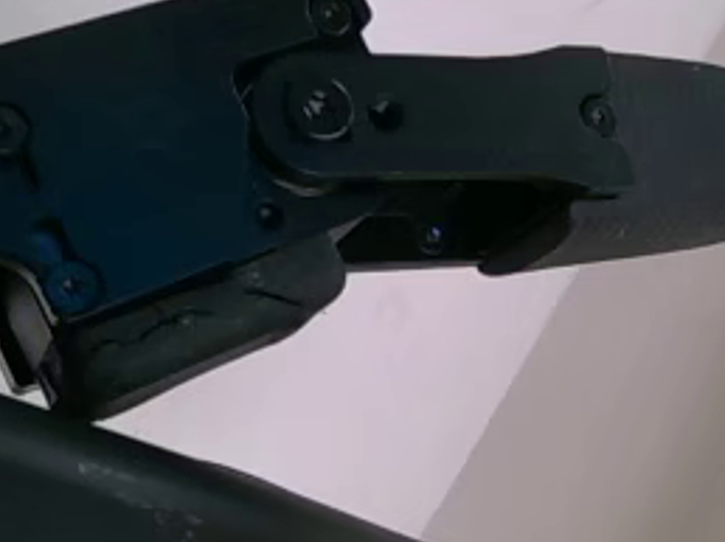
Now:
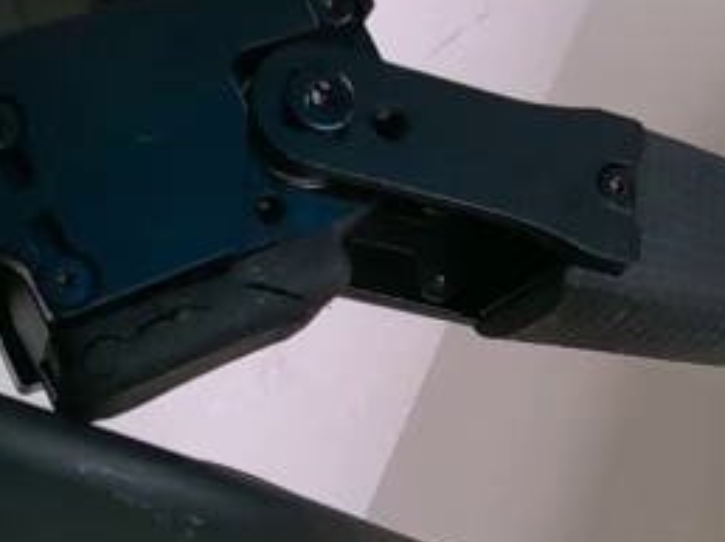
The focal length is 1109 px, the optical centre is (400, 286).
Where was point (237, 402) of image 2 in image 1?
[354, 332]
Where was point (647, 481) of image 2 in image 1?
out of view
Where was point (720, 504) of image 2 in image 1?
out of view
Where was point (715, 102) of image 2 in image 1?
out of view
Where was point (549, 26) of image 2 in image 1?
out of view
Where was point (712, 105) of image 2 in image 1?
out of view
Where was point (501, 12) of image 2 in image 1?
out of view
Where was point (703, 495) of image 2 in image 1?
out of view
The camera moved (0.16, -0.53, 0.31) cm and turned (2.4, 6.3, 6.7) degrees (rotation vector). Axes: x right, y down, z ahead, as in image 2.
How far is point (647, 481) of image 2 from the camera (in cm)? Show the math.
Same point in image 1: out of view, so can't triangulate
Depth by eye ≈ 110.6 cm
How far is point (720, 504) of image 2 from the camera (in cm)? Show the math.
Same point in image 1: out of view, so can't triangulate
Depth by eye ≈ 107.9 cm
